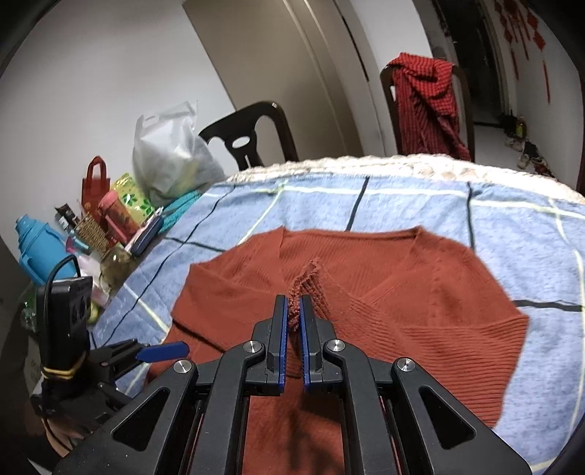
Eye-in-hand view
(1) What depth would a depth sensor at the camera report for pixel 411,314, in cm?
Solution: About 16.7 centimeters.
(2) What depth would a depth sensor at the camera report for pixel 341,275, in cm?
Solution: Maybe 23.1 centimeters.
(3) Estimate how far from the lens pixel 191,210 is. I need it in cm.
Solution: Roughly 52.4 centimeters.
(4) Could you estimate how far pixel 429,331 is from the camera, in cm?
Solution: It's about 14.8 centimeters away.
